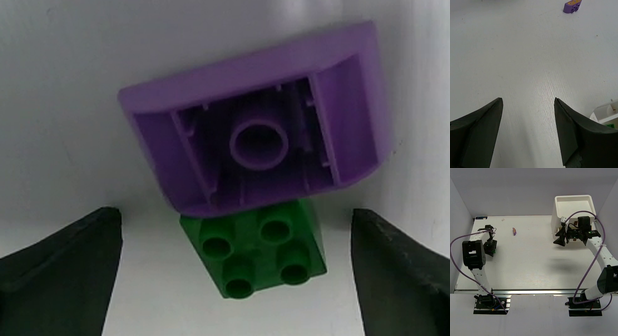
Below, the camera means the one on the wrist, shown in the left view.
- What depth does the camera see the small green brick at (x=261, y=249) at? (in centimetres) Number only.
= 13.3
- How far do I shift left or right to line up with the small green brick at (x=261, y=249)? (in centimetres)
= 0.8 to the right
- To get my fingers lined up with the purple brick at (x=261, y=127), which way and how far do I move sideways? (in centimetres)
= 0.8 to the right
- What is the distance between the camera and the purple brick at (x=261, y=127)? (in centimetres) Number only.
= 11.8
